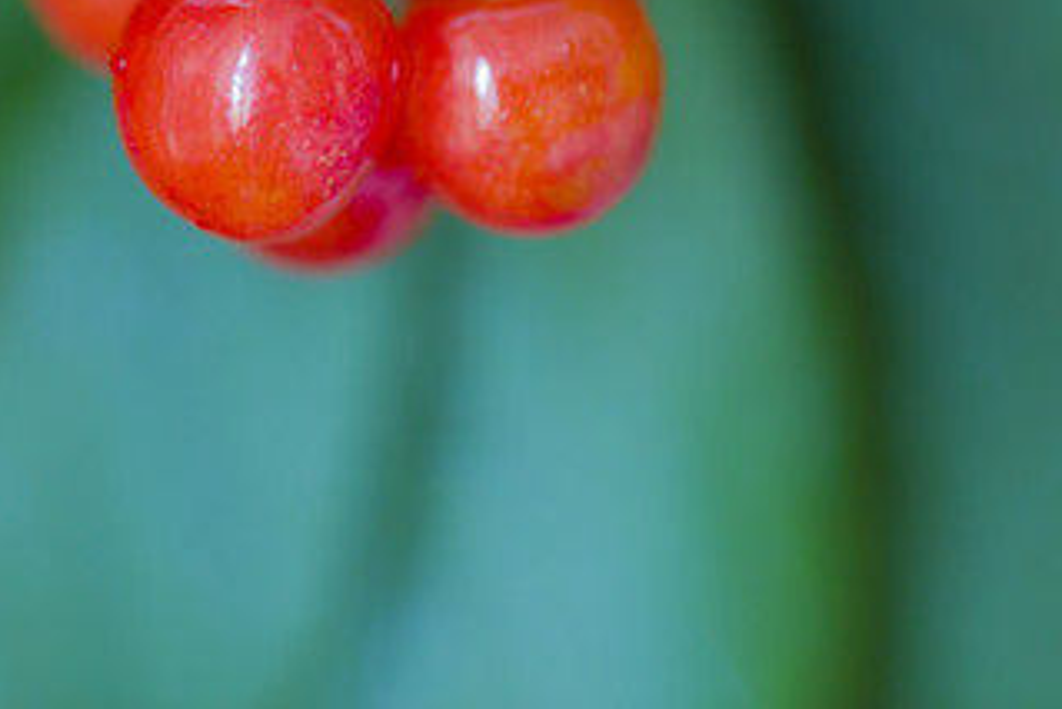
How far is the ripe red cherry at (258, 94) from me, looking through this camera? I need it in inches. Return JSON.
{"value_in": 5.2}

